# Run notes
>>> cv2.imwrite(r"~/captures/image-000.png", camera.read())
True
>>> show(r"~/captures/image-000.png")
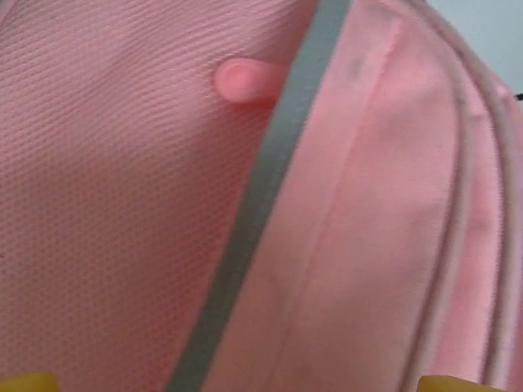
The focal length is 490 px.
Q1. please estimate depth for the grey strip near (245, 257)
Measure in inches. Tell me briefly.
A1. Approximately 4.6 inches.

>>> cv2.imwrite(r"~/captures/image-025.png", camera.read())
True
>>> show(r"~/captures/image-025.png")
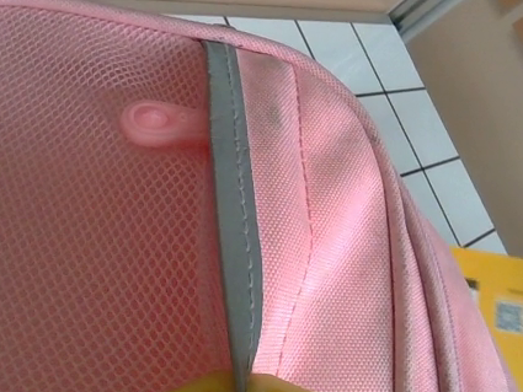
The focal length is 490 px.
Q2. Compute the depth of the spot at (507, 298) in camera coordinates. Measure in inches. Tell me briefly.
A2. Approximately 9.3 inches.

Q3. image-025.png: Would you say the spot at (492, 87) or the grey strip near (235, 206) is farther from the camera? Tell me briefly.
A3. The spot at (492, 87) is further.

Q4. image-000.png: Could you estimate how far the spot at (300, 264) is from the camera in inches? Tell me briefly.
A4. 4.7 inches.

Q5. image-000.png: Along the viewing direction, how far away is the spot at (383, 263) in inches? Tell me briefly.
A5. Close to 4.9 inches.

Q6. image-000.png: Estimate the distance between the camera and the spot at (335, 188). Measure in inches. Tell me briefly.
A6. It's roughly 5.1 inches from the lens.

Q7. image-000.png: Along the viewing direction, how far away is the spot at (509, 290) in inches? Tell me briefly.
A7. I'd say 5.4 inches.

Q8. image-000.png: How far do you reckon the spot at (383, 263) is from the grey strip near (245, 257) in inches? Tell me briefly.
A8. 1.4 inches or so.

